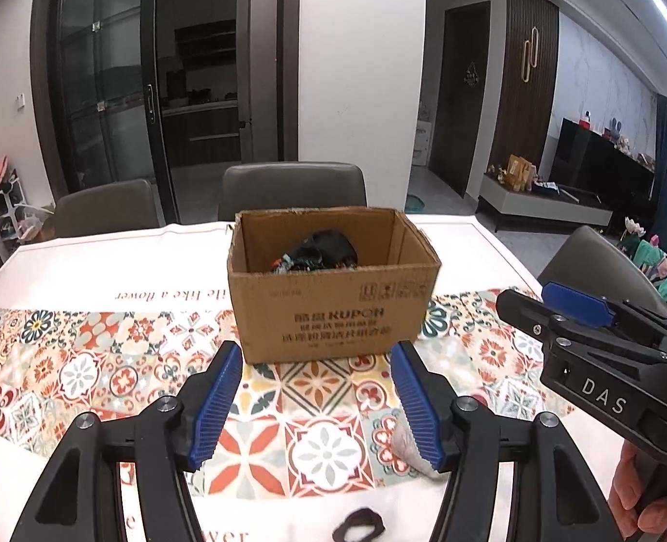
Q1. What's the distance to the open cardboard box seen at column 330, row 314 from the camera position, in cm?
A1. 33.0 centimetres

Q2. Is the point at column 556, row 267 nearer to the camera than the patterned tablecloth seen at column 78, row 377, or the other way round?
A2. The patterned tablecloth seen at column 78, row 377

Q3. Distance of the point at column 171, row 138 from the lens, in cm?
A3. 283.9 centimetres

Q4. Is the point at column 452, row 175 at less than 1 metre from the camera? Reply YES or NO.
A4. NO

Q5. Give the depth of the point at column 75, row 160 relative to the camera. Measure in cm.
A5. 121.5 centimetres

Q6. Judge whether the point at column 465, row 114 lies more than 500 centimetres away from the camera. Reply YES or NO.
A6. NO

